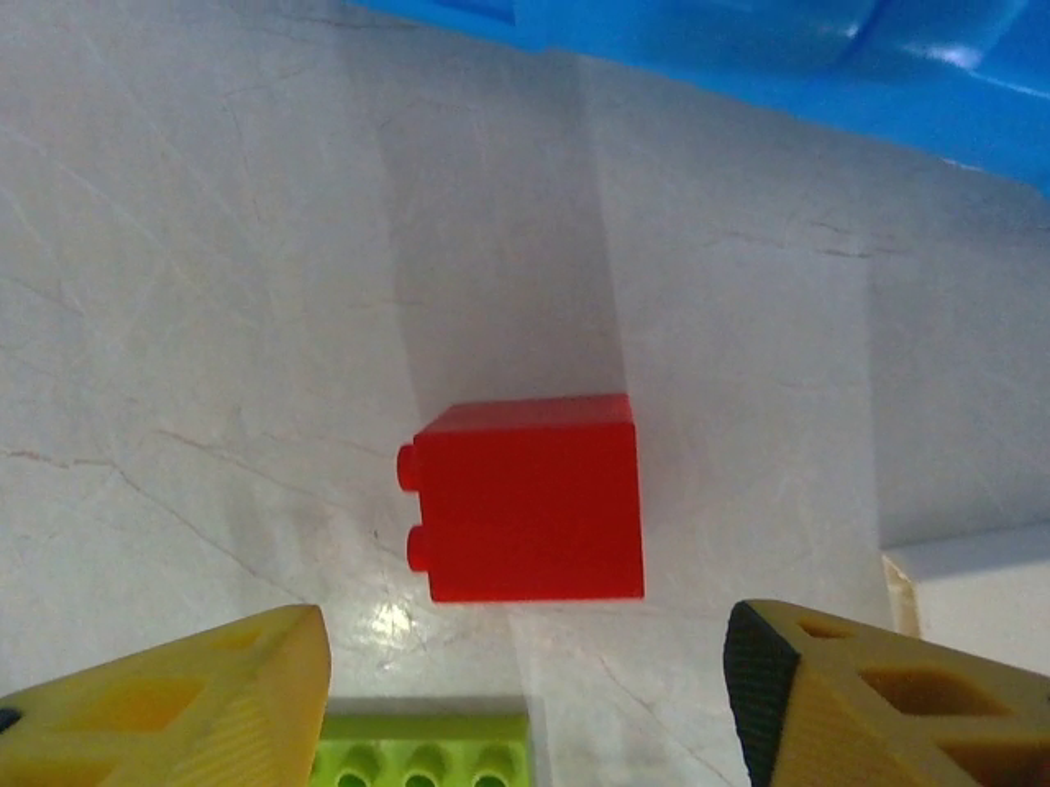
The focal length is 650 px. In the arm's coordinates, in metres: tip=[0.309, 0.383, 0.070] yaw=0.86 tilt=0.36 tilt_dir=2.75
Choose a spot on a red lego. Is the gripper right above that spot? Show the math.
Red lego: at (525, 500)
Spot straight below the gripper: (540, 582)
Offset right in the picture ≈ -0.002 m
Offset up in the picture ≈ 0.015 m
Picture right, in the arm's axes = (cos(yaw), sin(yaw)) = (cos(0.86), sin(0.86)) = (0.652, 0.758)
Picture up, in the arm's axes = (-sin(yaw), cos(yaw)) = (-0.758, 0.652)
Move = offset right × picture right + offset up × picture up = -0.002 × (0.652, 0.758) + 0.015 × (-0.758, 0.652) = (-0.013, 0.008) m
Target = tip + move = (0.309, 0.383) + (-0.013, 0.008) = (0.296, 0.391) m
Length of the move = √((-0.013)² + 0.008²) = 0.015 m
Lined up (within 0.02 m)? 0.015 < 0.02, so yes
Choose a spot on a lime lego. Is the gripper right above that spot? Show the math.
Lime lego: at (427, 741)
Spot straight below the gripper: (540, 582)
Offset right in the picture ≈ -0.029 m
Offset up in the picture ≈ -0.052 m
Picture right, in the arm's axes = (cos(yaw), sin(yaw)) = (cos(0.86), sin(0.86)) = (0.652, 0.758)
Picture up, in the arm's axes = (-sin(yaw), cos(yaw)) = (-0.758, 0.652)
Move = offset right × picture right + offset up × picture up = -0.029 × (0.652, 0.758) + (-0.052) × (-0.758, 0.652) = (0.021, -0.056) m
Target = tip + move = (0.309, 0.383) + (0.021, -0.056) = (0.330, 0.327) m
Length of the move = √(0.021² + (-0.056)²) = 0.060 m
Lined up (within 0.02 m)? 0.060 ≥ 0.02, so no
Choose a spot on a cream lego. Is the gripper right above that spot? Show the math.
Cream lego: at (968, 582)
Spot straight below the gripper: (540, 582)
Offset right in the picture ≈ 0.078 m
Offset up in the picture ≈ -0.004 m
Picture right, in the arm's axes = (cos(yaw), sin(yaw)) = (cos(0.86), sin(0.86)) = (0.652, 0.758)
Picture up, in the arm's axes = (-sin(yaw), cos(yaw)) = (-0.758, 0.652)
Move = offset right × picture right + offset up × picture up = 0.078 × (0.652, 0.758) + (-0.004) × (-0.758, 0.652) = (0.054, 0.057) m
Target = tip + move = (0.309, 0.383) + (0.054, 0.057) = (0.363, 0.440) m
Length of the move = √(0.054² + 0.057²) = 0.079 m
Lined up (within 0.02 m)? 0.079 ≥ 0.02, so no
